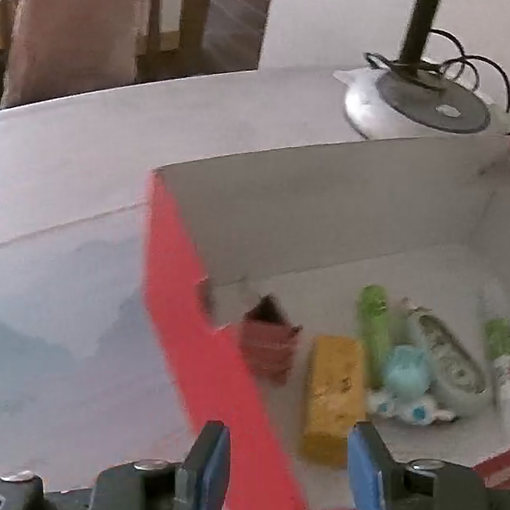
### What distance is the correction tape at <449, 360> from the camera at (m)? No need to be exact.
Maybe 0.38 m.

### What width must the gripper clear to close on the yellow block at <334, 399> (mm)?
The yellow block at <334, 399>: about 35 mm.

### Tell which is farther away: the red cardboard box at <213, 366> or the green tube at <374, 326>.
It would be the green tube.

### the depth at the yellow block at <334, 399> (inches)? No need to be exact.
Maybe 13 in.

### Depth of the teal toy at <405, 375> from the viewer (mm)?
345 mm or so.

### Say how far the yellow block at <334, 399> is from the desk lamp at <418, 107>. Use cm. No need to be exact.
Roughly 37 cm.

